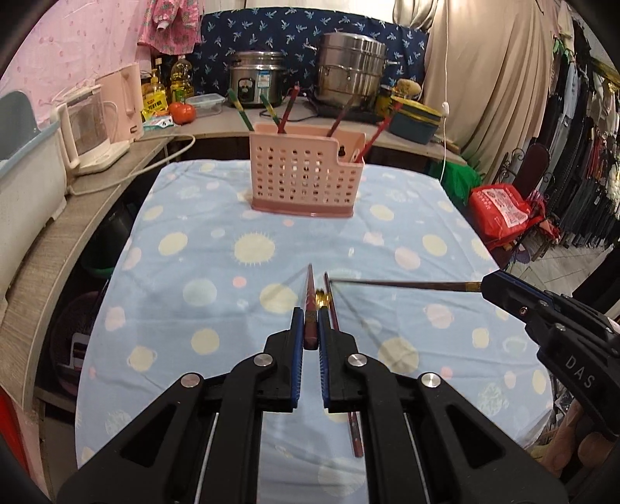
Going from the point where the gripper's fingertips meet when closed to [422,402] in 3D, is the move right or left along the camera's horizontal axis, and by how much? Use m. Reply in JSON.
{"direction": "right", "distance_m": 0.032}

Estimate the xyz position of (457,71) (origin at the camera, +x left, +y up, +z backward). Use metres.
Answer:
(-0.745, 0.917, -0.771)

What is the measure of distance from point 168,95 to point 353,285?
1115mm

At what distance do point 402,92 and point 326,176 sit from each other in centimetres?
87.2

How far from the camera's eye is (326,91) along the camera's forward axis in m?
0.776

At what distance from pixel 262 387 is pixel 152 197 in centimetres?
50.8

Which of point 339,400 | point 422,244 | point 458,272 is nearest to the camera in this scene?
point 339,400

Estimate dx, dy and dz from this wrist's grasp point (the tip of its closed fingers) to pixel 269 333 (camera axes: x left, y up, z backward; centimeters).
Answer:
(4.7, -5.9, -13.0)

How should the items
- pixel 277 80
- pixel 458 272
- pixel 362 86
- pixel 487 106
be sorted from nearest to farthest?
1. pixel 458 272
2. pixel 362 86
3. pixel 277 80
4. pixel 487 106

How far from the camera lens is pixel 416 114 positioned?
2.267 feet

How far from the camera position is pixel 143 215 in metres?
0.382

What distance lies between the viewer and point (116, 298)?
0.836 ft

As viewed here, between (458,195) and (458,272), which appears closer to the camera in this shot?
(458,272)

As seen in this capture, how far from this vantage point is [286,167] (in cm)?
35.6

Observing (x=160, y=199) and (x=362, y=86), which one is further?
(x=362, y=86)

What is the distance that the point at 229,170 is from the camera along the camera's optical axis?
20.18 inches

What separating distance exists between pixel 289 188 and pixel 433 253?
0.274 m

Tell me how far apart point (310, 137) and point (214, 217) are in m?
0.212

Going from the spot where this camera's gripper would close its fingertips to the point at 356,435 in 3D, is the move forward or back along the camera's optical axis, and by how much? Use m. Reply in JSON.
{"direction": "forward", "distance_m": 0.052}

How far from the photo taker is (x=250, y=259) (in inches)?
13.19

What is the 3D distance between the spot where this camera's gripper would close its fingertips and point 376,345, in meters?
0.169

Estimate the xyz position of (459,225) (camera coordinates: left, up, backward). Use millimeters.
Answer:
(-336, 59, -459)

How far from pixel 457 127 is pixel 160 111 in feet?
4.768

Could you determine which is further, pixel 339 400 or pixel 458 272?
pixel 458 272

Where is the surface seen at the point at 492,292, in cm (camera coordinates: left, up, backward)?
(-11.7, -2.7, -11.9)

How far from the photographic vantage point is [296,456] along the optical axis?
0.166 metres

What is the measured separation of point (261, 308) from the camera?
0.281 meters
